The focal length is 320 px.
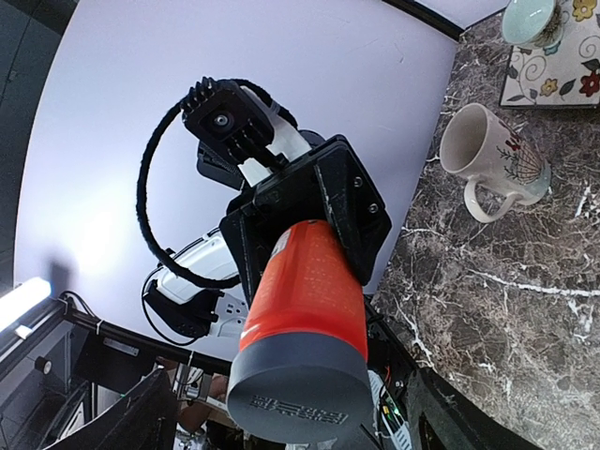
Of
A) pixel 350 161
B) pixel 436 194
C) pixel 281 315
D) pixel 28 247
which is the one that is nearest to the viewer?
pixel 281 315

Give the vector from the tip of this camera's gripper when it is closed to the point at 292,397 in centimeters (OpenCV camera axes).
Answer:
(0.0, 0.4, 0.1)

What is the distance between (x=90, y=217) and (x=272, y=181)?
2.090 ft

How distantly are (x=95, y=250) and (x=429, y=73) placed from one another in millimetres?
920

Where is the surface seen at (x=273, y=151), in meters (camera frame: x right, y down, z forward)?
(-0.012, -0.051, 0.215)

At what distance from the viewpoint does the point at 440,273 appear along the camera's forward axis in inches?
19.92

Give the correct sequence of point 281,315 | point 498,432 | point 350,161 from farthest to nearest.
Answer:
point 350,161 → point 281,315 → point 498,432

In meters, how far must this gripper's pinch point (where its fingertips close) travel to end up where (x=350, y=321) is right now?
0.034

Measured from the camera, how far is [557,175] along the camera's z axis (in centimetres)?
30.9

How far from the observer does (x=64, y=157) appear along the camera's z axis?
2.021 feet

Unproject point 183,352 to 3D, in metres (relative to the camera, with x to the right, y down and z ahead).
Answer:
(-0.272, 0.317, 0.736)

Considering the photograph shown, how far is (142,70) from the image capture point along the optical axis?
1.989 ft

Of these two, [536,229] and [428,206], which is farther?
[428,206]

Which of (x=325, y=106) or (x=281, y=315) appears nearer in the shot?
(x=281, y=315)

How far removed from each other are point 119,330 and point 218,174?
2.069 ft

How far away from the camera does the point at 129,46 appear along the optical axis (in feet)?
1.934

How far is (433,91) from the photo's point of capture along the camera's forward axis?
69.1cm

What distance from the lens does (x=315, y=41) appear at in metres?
0.644

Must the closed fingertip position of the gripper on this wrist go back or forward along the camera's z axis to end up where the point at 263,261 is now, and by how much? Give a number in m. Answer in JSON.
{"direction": "forward", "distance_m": 0.108}

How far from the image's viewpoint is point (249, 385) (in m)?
0.093

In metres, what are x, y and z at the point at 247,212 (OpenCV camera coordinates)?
(-0.028, -0.009, 0.208)

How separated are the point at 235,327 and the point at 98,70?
2.090 feet

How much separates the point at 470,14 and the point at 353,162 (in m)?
0.703

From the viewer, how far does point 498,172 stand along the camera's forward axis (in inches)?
12.08

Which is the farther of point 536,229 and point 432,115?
point 432,115

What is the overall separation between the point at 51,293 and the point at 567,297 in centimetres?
96.6

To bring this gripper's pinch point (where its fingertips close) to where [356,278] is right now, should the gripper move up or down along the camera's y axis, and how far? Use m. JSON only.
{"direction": "up", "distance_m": 0.027}
